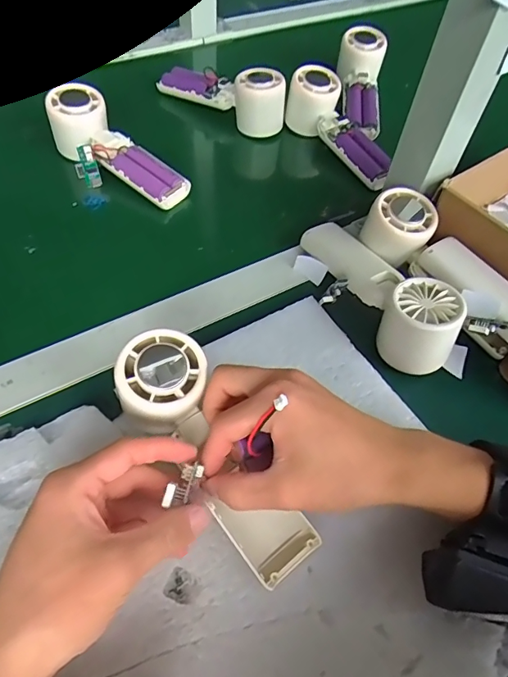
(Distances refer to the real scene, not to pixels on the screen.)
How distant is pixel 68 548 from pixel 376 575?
177 millimetres

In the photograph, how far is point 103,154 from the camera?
46.4 cm

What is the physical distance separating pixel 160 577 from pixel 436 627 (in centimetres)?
16.0

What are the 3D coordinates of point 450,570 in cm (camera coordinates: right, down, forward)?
(10.6, 12.5, 25.1)

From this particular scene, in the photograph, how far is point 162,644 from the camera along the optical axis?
0.254 metres

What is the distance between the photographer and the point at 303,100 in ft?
1.712

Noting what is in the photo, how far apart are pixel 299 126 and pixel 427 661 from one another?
1.684ft

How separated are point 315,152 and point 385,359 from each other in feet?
0.971

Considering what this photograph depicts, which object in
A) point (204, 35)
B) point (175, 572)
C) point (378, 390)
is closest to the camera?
point (175, 572)

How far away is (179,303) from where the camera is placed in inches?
15.38

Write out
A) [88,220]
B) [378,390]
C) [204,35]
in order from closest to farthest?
[378,390]
[204,35]
[88,220]

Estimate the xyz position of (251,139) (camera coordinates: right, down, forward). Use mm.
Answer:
(-2, -235, 552)

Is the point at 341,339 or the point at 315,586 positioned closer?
the point at 315,586

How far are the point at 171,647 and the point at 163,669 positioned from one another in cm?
1.0

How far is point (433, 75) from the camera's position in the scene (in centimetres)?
35.5

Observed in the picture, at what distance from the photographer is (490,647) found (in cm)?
26.3

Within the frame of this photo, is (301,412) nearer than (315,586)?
Yes

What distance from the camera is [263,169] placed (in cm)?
59.8

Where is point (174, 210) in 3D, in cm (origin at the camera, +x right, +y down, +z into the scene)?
(-8.0, -12.8, 46.7)

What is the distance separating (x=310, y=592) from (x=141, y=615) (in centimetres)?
9.7

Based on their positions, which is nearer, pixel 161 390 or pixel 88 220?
pixel 161 390

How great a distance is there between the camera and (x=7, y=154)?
3.280 ft

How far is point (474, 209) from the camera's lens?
1.214 ft
